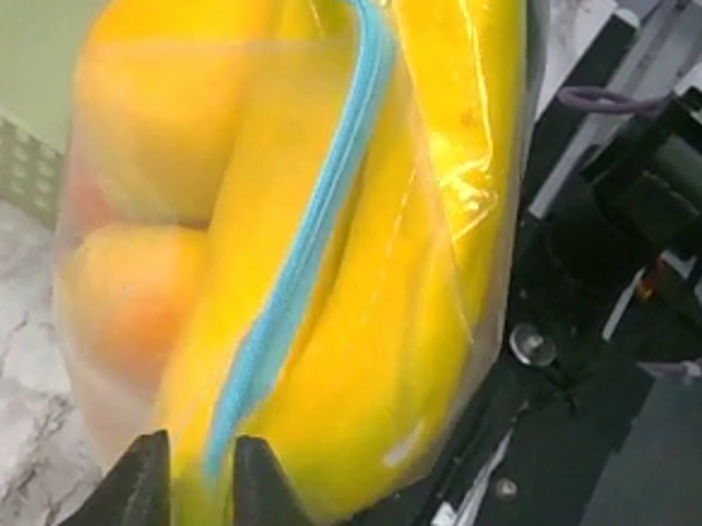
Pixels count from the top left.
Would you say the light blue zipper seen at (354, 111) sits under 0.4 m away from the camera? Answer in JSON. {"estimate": true}
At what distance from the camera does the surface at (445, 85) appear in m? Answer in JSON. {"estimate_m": 0.207}
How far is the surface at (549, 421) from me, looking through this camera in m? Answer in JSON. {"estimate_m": 0.576}
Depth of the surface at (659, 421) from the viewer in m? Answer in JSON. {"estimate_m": 0.610}
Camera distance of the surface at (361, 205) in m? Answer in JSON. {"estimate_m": 0.191}
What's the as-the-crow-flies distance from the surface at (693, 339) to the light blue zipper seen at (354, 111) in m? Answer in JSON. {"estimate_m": 0.522}
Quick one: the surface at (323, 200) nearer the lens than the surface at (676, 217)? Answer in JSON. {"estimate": true}
